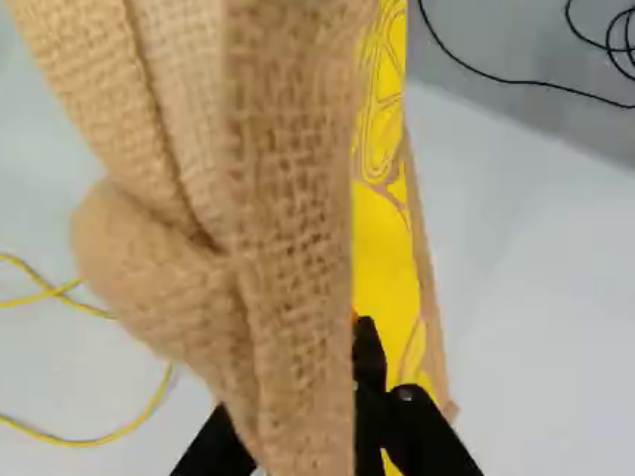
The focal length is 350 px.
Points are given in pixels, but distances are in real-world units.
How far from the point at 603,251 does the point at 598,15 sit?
0.547m

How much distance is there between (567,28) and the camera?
0.807m

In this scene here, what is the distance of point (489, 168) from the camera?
80.2cm

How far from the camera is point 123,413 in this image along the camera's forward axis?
0.814 m

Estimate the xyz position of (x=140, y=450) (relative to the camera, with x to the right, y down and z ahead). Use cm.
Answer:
(-40.9, 49.2, 80.8)

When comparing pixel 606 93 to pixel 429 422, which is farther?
pixel 606 93

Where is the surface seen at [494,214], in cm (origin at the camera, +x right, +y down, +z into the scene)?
(40.3, -5.4, 79.7)

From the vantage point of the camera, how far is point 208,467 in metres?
0.100

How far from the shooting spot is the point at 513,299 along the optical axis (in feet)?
2.583

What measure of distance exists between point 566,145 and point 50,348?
4.219 ft

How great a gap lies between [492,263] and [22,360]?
3.676 ft

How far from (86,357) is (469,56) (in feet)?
3.709

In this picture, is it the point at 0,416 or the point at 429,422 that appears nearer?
the point at 429,422

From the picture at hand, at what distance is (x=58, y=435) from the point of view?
819 mm

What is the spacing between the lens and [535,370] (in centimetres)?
77.8

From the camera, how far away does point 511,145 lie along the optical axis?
2.632 ft

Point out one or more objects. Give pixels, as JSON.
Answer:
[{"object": "woven bag cloth", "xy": [282, 130]}]
